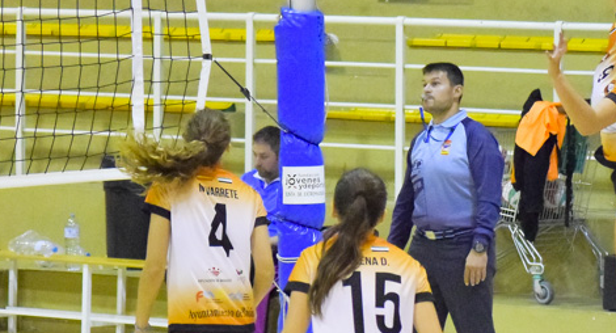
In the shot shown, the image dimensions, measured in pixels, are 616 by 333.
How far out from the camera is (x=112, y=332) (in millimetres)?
27390

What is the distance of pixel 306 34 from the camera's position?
1636 cm

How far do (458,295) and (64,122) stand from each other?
37.6ft

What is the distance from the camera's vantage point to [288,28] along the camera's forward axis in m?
16.3

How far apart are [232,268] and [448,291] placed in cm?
563

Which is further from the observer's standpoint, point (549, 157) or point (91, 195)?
point (91, 195)

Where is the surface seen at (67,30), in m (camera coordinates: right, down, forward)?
(-2.06, -1.16, 30.02)

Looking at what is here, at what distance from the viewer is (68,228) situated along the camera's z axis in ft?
90.3

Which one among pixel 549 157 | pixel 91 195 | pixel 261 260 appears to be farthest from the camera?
pixel 91 195

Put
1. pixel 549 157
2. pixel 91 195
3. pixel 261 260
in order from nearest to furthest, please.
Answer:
pixel 261 260 < pixel 549 157 < pixel 91 195

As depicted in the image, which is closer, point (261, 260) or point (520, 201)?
point (261, 260)

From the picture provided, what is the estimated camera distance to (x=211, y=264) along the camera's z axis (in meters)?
13.1

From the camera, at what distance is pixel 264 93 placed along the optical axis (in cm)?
2871

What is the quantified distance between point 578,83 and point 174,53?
5.34 m

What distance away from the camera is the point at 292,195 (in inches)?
651

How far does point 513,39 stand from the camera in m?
27.1

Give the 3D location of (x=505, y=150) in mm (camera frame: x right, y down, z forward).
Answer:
(1466, -122, 25939)

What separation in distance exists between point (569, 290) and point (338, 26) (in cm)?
670

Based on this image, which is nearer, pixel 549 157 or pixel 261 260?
pixel 261 260

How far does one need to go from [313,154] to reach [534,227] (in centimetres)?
595

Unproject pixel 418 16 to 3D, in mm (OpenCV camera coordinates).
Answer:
(921, -1249, 29066)

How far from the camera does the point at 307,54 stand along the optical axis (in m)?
16.4

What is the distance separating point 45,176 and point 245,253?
4.41 ft
